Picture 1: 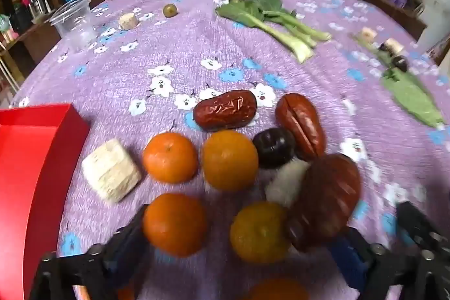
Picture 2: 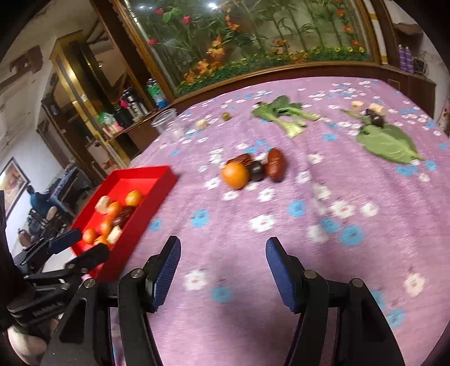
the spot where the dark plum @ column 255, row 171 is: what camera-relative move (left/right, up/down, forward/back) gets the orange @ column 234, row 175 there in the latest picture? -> 27 millimeters right; 6 millimeters up; 4 millimeters forward.
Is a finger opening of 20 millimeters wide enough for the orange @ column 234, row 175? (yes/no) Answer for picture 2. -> No.
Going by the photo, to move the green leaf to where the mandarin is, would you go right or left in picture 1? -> Left.
